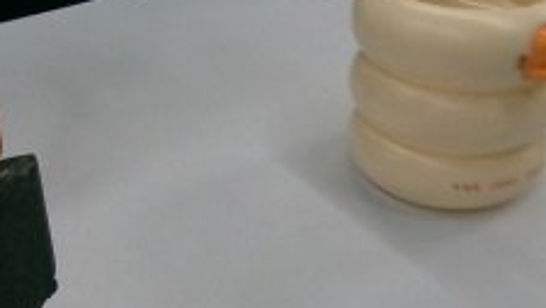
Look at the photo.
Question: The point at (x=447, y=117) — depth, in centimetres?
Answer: 22.9

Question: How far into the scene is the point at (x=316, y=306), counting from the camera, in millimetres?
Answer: 216

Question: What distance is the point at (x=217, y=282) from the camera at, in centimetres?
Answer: 22.9

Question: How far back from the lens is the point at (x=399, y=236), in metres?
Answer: 0.248

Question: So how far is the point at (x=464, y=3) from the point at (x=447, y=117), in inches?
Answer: 2.9

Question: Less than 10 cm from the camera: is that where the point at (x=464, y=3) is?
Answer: No.

